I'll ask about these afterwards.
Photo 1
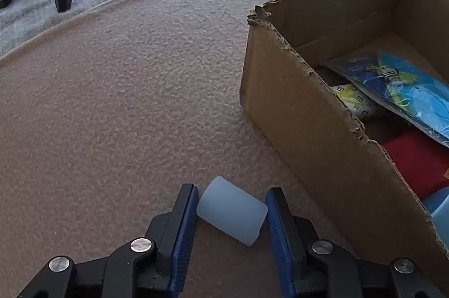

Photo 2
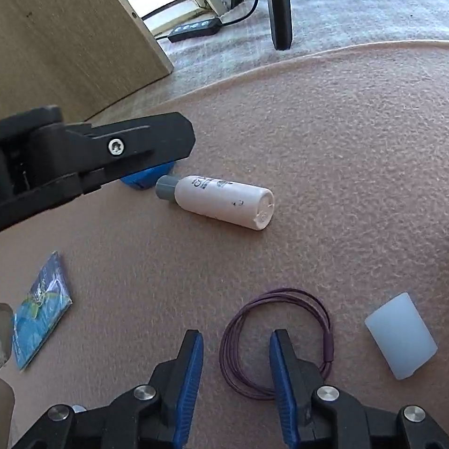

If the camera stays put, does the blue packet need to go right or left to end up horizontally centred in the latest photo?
right
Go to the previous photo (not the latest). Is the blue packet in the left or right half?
right
